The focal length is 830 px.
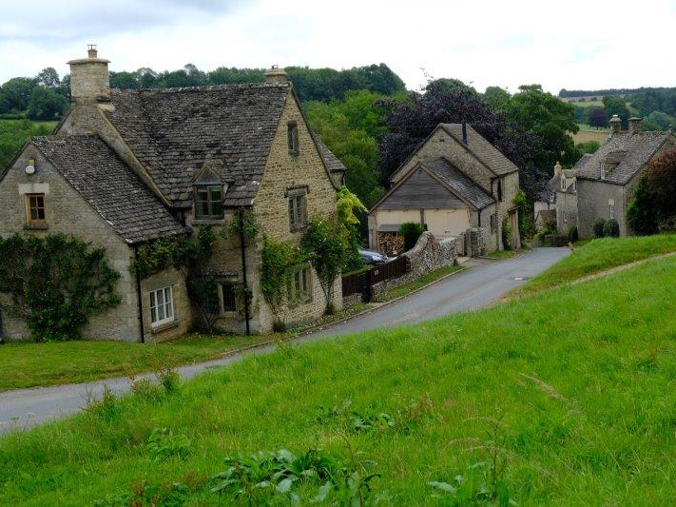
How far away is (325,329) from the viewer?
3204 cm

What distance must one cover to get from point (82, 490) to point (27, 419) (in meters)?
8.04

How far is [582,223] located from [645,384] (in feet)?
199

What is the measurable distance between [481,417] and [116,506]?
4483 millimetres

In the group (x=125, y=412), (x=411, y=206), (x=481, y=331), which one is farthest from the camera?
(x=411, y=206)

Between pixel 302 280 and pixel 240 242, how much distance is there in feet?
14.9

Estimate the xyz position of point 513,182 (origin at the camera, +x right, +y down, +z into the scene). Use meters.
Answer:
(13.30, -5.39, 62.30)

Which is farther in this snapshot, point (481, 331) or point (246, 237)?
point (246, 237)

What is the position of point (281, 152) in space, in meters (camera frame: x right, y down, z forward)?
(-2.19, -3.94, 32.35)

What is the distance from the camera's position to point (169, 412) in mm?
13725

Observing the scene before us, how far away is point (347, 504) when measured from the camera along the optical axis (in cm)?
771

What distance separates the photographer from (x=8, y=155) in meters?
72.7

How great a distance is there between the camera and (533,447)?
972cm

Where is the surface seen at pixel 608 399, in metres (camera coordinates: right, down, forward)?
(3.65, 1.98, 11.12)

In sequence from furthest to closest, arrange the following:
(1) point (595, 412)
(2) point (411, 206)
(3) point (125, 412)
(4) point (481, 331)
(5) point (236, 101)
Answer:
(2) point (411, 206)
(5) point (236, 101)
(4) point (481, 331)
(3) point (125, 412)
(1) point (595, 412)

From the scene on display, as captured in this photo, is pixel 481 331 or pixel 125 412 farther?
pixel 481 331

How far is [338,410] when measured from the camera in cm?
1242

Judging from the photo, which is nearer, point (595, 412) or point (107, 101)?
point (595, 412)

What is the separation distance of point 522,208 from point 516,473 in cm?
5696

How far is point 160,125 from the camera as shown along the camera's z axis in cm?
3349

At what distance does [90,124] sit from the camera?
3163cm

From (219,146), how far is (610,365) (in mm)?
22016

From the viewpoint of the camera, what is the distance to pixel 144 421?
42.8 feet
